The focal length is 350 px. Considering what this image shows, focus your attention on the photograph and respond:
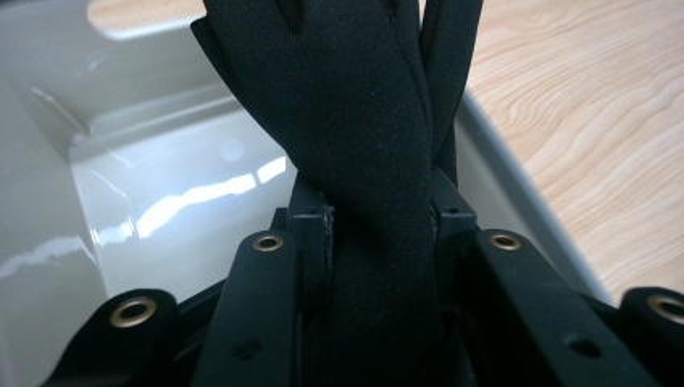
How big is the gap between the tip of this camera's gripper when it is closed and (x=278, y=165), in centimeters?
12.0

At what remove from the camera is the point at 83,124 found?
205 millimetres

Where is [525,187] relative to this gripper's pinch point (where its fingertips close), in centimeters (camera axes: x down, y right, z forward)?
(-0.4, 6.4, 3.0)

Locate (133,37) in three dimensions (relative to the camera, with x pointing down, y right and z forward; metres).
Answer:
(-0.081, -0.109, 0.181)

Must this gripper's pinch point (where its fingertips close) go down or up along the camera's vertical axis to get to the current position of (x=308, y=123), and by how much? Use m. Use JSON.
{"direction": "up", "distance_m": 0.019}

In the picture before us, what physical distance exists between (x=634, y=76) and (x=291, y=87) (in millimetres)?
380

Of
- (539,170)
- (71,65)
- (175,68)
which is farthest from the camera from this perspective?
(539,170)

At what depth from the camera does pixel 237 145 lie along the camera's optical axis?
219 millimetres

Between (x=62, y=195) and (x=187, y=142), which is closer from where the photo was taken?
(x=62, y=195)

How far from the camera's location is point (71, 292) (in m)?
0.162

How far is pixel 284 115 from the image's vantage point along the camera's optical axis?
85 mm

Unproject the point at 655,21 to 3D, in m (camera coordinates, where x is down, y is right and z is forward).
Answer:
(-0.177, 0.323, 0.359)

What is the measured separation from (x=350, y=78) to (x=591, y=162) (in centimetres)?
27.6

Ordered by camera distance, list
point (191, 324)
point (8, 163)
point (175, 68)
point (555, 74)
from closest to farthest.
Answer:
point (191, 324)
point (8, 163)
point (175, 68)
point (555, 74)

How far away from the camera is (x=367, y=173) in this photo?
0.083 metres

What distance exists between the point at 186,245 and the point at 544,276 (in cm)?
17.9

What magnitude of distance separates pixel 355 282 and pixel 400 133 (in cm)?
3.8

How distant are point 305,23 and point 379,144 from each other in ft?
0.104

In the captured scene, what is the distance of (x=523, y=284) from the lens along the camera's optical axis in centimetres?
6.2

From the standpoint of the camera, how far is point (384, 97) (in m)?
0.081

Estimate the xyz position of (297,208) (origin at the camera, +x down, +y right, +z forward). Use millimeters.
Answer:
(4, -11, 85)

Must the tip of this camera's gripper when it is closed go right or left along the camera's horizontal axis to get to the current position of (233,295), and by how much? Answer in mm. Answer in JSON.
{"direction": "left", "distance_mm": 29}

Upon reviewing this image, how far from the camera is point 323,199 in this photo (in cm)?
9.0

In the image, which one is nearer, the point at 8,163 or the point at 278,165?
the point at 8,163

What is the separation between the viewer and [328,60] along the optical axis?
0.079m

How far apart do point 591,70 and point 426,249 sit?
1.090ft
